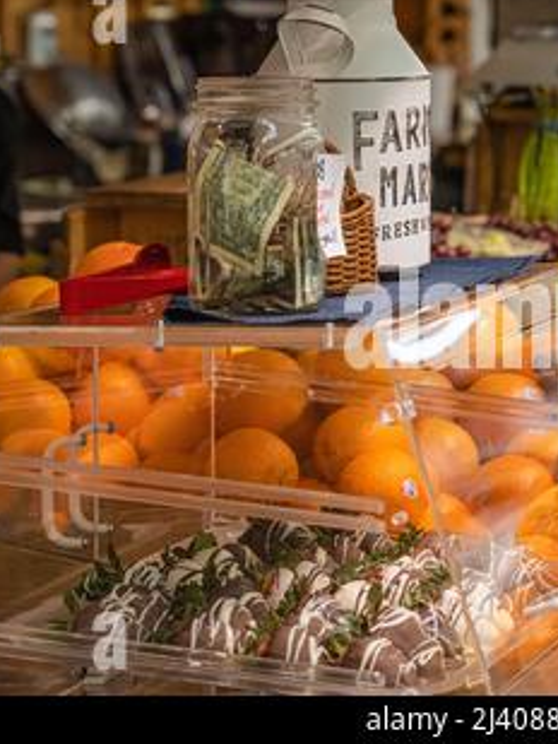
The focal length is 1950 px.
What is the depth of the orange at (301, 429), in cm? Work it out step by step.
Endpoints: (317, 407), (298, 457)
True span ≈ 6.3 cm
Span in pixels = sqrt((317 - 298)^2 + (457 - 407)^2) = 53 px
Distance = focal length * true span / span in pixels = 1950 * 6.3 / 53 = 231.8 cm
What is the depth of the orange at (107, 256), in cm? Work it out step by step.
Endpoints: (76, 265), (142, 245)
True span ≈ 8.9 cm
Span in pixels = sqrt((142 - 76)^2 + (265 - 245)^2) = 69 px
Distance = focal length * true span / span in pixels = 1950 * 8.9 / 69 = 251.5 cm
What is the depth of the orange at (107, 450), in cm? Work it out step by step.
Endpoints: (76, 450), (137, 454)
True span ≈ 7.1 cm
Span in pixels = sqrt((137 - 76)^2 + (454 - 450)^2) = 61 px
Distance = focal length * true span / span in pixels = 1950 * 7.1 / 61 = 227.0 cm
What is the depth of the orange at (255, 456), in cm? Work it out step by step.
Endpoints: (211, 450), (298, 460)
True span ≈ 10.0 cm
Span in pixels = sqrt((298 - 211)^2 + (460 - 450)^2) = 88 px
Distance = focal length * true span / span in pixels = 1950 * 10.0 / 88 = 221.6 cm
